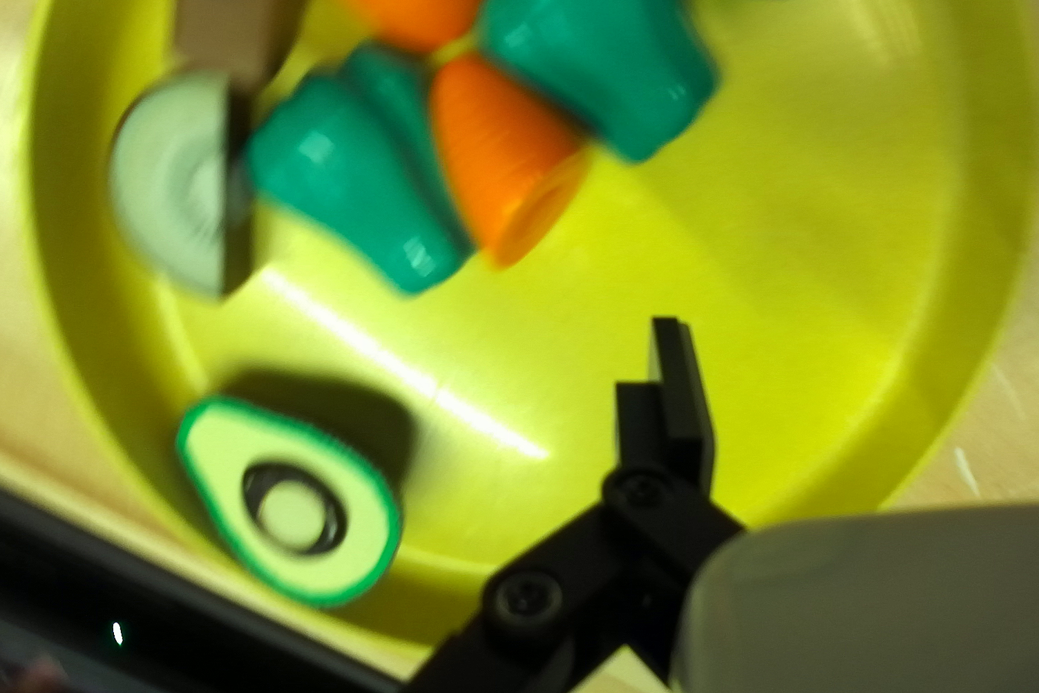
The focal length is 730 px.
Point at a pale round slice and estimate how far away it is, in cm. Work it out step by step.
Location: (174, 185)
Opposite edges: (167, 276), (169, 78)
Size in the image = √((169 - 167)² + (276 - 78)²) = 198 px
Physical size ≈ 4.6 cm
Distance = focal length × physical size / size in the image = 730 × 4.6 / 198 = 17.0 cm
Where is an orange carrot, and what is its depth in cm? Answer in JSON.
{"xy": [497, 150], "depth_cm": 16.6}
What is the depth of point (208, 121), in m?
0.163
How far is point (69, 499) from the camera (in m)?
0.222
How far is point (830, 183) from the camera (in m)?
0.206
